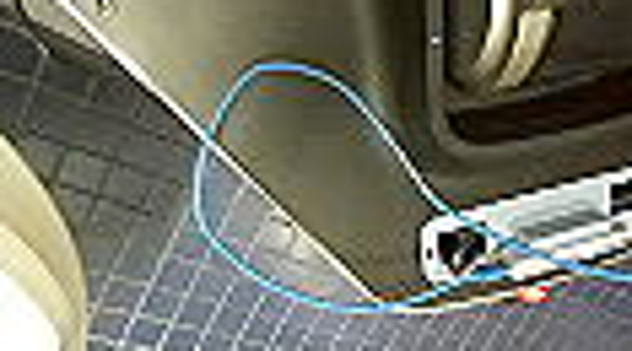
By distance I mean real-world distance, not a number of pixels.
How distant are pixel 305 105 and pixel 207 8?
0.256 feet

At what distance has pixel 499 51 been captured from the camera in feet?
0.82

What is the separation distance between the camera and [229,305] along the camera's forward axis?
71.3 cm

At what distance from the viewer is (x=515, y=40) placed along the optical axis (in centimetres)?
24.1

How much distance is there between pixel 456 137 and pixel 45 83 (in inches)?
18.45

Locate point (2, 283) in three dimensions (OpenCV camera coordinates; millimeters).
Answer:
(-119, 42, 194)

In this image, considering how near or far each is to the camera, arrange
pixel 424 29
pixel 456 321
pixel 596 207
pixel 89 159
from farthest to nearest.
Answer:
pixel 456 321 → pixel 89 159 → pixel 596 207 → pixel 424 29

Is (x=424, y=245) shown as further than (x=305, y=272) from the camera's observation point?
No

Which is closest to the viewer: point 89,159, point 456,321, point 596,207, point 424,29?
point 424,29

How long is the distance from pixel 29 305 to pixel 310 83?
18.9 centimetres

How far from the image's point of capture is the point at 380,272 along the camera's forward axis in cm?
35.5

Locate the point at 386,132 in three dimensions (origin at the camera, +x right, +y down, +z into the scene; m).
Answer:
(0.047, -0.029, 0.321)

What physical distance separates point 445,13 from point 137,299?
57.2 cm

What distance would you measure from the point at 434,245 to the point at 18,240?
10.14 inches

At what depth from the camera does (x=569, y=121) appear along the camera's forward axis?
0.33 m

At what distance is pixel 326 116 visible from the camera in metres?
0.31

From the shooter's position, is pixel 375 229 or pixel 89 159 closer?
pixel 375 229

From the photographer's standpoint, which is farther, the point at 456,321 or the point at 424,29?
the point at 456,321

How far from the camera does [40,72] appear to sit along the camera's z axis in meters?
0.56

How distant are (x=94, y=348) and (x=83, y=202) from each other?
0.22 meters

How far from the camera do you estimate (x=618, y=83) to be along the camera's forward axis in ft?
1.16

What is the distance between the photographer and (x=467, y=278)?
0.36 m

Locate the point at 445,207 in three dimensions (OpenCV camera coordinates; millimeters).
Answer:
(92, 23, 334)
